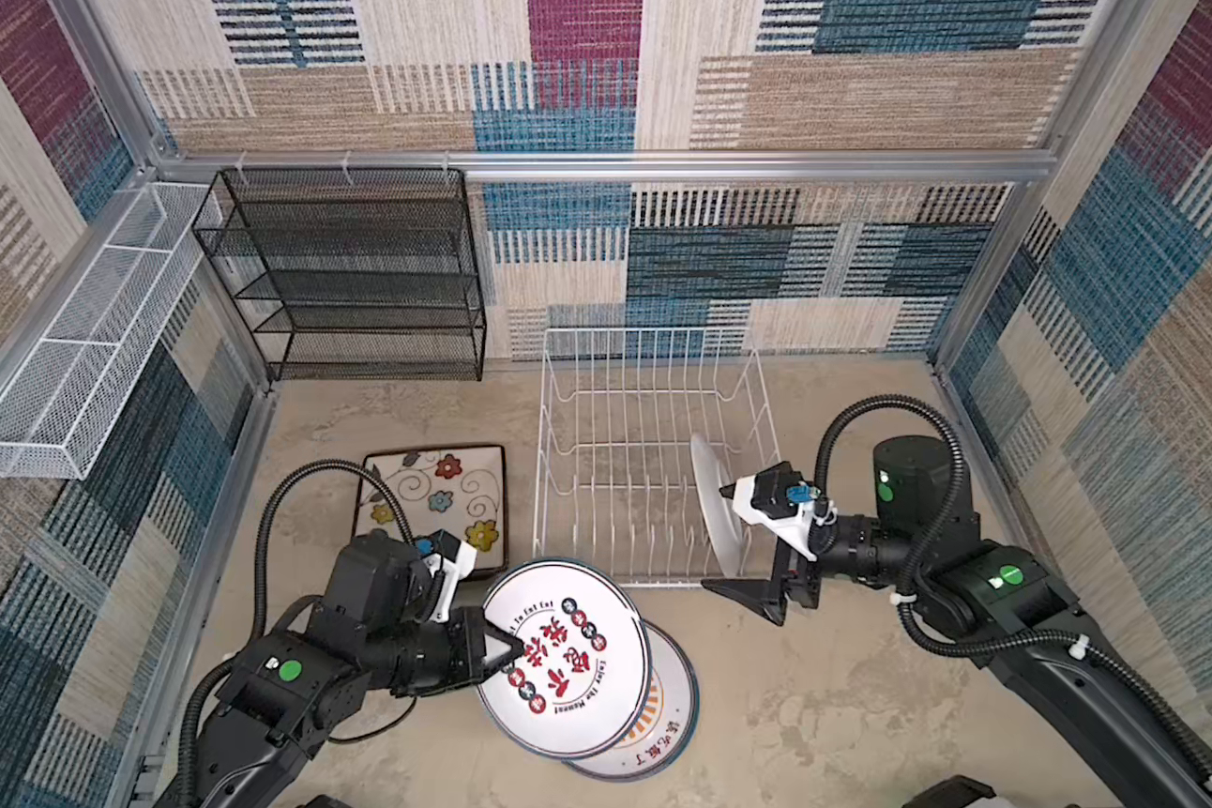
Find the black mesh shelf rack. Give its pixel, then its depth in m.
(338, 274), 1.117 m
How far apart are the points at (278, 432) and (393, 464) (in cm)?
25.3
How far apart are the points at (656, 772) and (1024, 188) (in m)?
0.921
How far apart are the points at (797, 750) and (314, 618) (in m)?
0.583
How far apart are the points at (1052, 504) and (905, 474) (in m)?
0.614
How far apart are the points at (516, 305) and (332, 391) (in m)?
0.346
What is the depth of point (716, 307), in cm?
119.0
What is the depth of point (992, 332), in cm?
113.1
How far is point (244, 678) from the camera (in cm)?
50.4
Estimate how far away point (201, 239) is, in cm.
87.7
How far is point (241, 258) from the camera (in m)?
1.094
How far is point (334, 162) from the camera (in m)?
0.929
